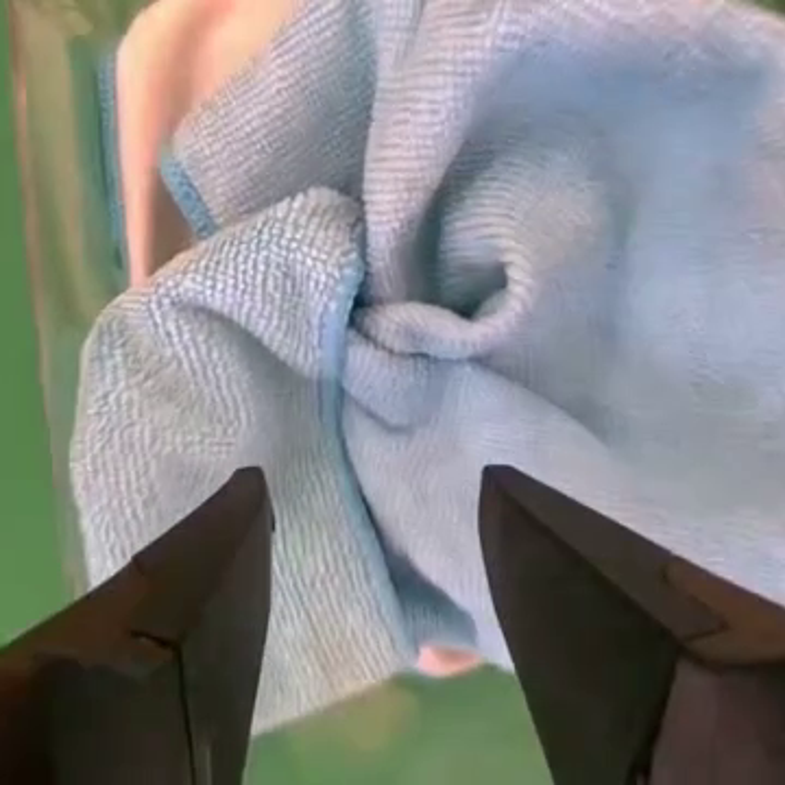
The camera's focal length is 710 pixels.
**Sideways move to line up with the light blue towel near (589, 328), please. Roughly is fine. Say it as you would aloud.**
five centimetres right

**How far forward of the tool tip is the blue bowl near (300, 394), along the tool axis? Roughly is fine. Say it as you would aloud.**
not in the image

